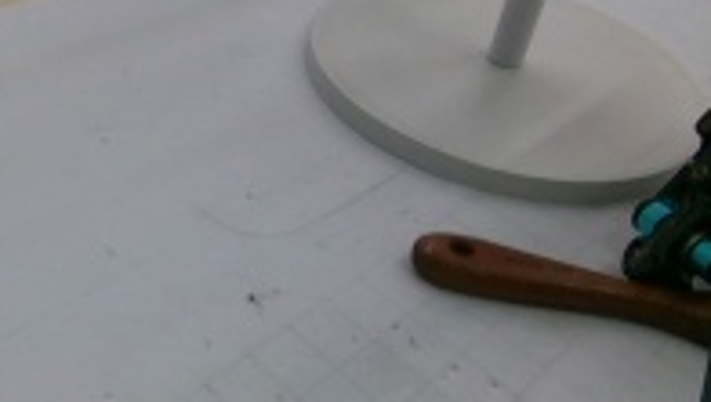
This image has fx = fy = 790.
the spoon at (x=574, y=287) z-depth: 30.5cm.
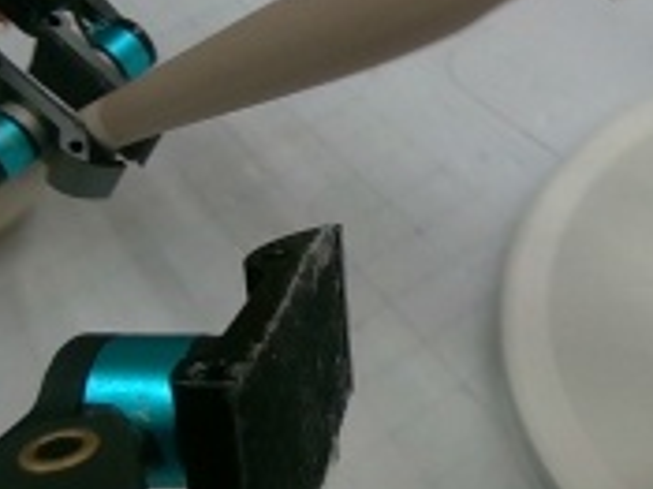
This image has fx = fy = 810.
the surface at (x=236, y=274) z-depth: 27.5cm.
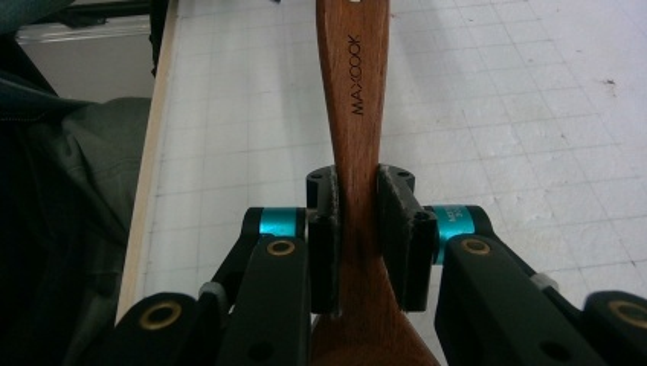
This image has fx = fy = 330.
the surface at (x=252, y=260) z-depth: 6.2cm.
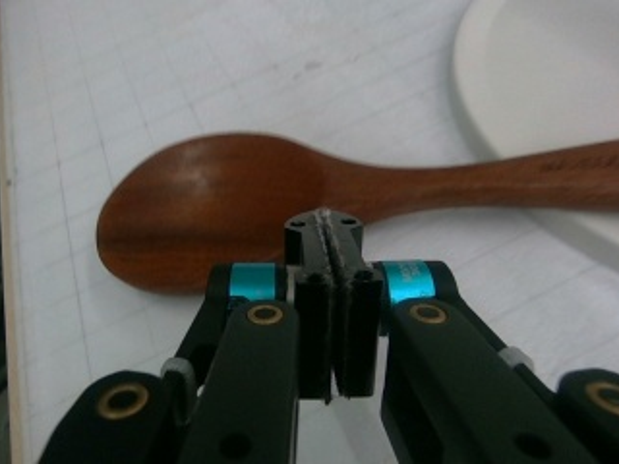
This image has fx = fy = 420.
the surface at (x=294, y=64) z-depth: 21.4cm.
